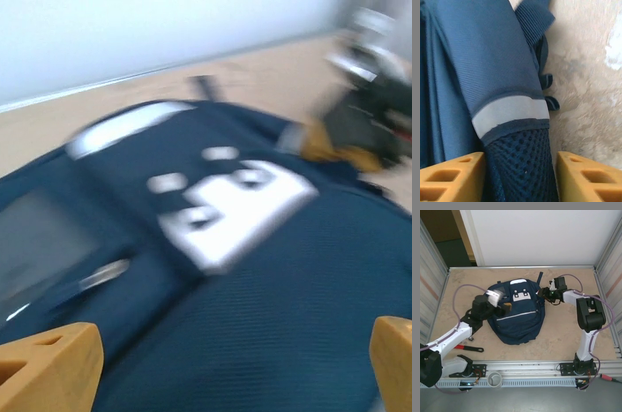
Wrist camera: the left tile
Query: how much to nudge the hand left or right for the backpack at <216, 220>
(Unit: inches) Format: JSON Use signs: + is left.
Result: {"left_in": 0.6}
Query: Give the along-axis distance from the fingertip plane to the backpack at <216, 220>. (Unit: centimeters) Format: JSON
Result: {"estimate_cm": 14.6}
